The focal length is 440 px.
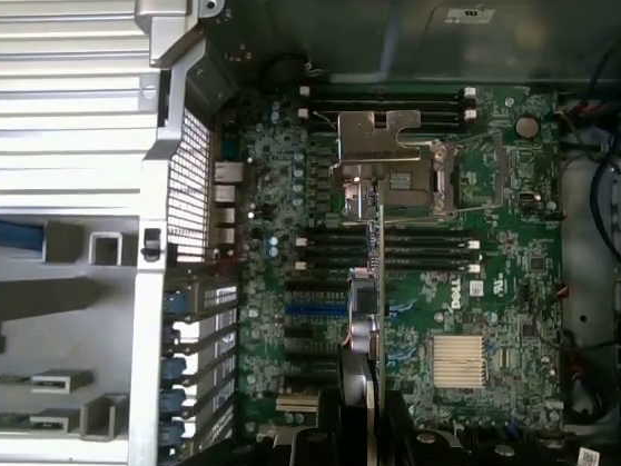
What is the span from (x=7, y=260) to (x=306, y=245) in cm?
30.0

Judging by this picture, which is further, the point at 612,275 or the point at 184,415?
the point at 612,275

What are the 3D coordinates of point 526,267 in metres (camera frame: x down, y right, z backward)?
(0.030, 0.191, -0.377)

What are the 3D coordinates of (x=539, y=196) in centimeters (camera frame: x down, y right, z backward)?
(-3.2, 19.9, -37.2)

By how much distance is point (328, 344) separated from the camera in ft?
1.271

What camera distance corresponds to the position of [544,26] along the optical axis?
29.5 cm

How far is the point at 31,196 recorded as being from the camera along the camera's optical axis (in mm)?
449

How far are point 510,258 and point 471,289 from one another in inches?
1.74

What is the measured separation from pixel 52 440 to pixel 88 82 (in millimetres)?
354

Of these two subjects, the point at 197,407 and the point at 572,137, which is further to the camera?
the point at 572,137

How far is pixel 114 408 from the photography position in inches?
15.03

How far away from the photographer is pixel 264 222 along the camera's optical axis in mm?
400

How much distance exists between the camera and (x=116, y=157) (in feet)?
1.458

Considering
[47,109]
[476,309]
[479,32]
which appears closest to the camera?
[479,32]

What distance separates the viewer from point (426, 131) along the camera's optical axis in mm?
394

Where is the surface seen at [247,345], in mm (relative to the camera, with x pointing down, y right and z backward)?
(101, -56, -395)

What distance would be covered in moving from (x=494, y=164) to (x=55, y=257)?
0.407 m

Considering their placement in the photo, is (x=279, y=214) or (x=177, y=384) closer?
(x=177, y=384)

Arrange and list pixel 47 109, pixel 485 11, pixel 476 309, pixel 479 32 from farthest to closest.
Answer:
pixel 47 109
pixel 476 309
pixel 479 32
pixel 485 11

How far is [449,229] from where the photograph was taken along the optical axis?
384mm

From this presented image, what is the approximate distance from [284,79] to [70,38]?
243 mm

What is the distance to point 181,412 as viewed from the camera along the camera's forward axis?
0.284 m

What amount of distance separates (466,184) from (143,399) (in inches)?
12.06
